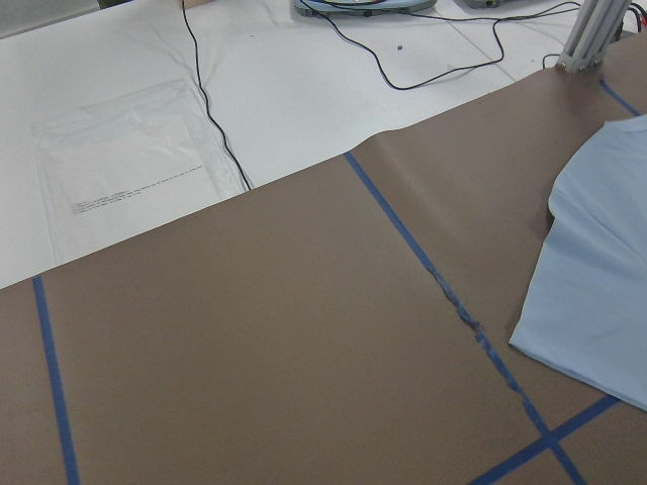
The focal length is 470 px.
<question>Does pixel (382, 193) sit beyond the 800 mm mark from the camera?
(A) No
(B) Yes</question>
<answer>(A)</answer>
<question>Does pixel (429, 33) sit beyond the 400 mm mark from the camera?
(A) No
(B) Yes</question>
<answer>(B)</answer>
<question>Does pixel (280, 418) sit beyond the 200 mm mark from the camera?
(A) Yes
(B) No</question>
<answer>(A)</answer>
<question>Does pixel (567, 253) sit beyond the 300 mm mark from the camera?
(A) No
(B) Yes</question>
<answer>(B)</answer>
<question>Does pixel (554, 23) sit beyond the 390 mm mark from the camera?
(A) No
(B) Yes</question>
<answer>(B)</answer>
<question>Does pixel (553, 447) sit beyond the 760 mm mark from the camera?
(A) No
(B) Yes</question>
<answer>(A)</answer>
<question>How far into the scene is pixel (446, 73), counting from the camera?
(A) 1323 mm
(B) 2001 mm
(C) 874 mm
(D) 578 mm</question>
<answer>(C)</answer>
